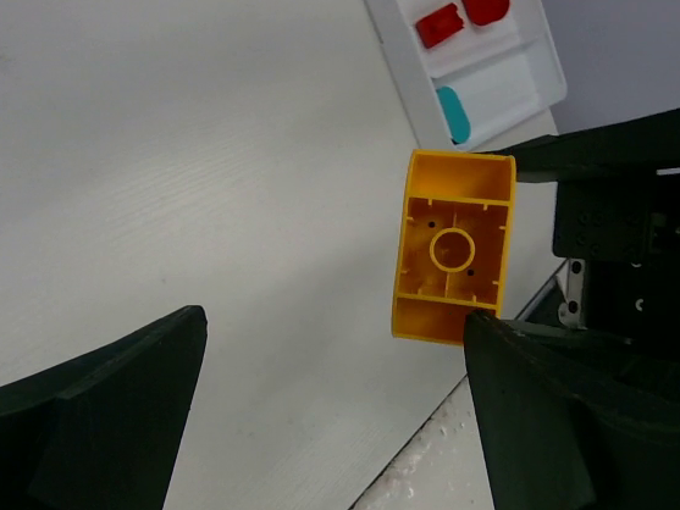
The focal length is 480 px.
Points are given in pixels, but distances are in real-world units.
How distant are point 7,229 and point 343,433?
30.2 centimetres

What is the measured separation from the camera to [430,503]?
0.480 metres

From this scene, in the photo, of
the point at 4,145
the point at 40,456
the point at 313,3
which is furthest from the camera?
the point at 313,3

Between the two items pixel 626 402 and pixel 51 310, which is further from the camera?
pixel 51 310

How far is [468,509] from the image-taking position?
51.3 cm

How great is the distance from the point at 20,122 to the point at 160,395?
0.880 ft

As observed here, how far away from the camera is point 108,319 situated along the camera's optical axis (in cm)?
32.0

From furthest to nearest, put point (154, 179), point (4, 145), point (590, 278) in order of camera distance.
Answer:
point (154, 179), point (4, 145), point (590, 278)

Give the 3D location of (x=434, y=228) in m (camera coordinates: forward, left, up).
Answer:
(0.171, -0.034, 0.009)

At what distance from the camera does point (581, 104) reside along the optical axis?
693 millimetres

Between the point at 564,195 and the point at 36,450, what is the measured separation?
232mm

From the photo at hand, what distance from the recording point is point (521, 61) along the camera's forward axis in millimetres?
635

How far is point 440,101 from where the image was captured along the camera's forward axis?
0.474 metres

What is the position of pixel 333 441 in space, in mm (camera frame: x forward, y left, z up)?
(419, 5, -165)

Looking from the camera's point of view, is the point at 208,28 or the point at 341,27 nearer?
the point at 208,28

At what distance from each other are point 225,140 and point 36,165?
13.2 centimetres

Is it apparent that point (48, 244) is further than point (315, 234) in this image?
No

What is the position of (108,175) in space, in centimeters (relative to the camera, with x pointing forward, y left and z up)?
(32.7, 15.8, 5.4)

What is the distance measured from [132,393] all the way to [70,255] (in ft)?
0.815

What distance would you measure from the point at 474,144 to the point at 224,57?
280 mm

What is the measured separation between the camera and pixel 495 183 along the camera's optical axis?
173mm

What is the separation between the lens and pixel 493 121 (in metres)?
0.588

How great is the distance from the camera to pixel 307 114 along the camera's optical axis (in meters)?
0.428
